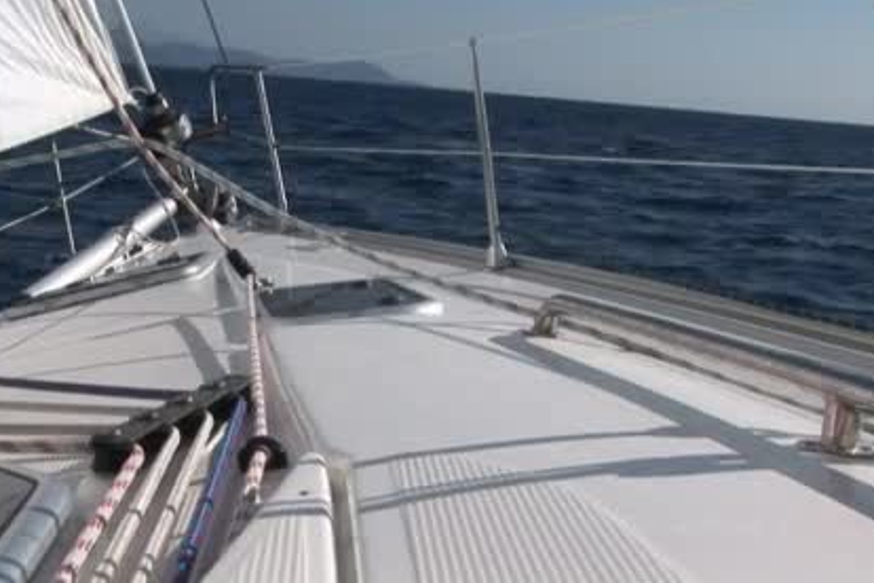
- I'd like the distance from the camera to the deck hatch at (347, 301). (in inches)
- 149.7in
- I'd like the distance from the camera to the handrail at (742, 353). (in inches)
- 113.0in
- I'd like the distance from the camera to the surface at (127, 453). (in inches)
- 108.5in
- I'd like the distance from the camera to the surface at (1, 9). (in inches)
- 170.2in
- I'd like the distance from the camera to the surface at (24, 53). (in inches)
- 172.1in
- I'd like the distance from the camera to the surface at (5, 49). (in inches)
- 170.4in
